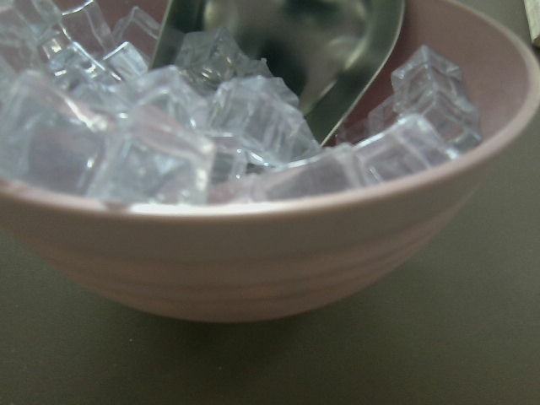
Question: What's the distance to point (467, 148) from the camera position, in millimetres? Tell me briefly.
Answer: The distance between the lens and point (467, 148) is 160 millimetres.

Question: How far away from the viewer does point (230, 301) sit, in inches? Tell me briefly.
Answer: Relative to the camera, point (230, 301) sits at a depth of 4.6 inches.

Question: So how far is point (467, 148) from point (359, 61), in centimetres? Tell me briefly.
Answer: Straight-line distance, point (467, 148) to point (359, 61): 6.8 centimetres.

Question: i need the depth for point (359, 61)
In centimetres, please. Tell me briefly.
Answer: From the lens, point (359, 61) is about 19.1 centimetres away.

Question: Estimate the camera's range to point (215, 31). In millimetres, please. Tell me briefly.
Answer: Point (215, 31) is at a depth of 192 millimetres.

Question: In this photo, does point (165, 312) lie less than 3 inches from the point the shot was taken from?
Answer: no

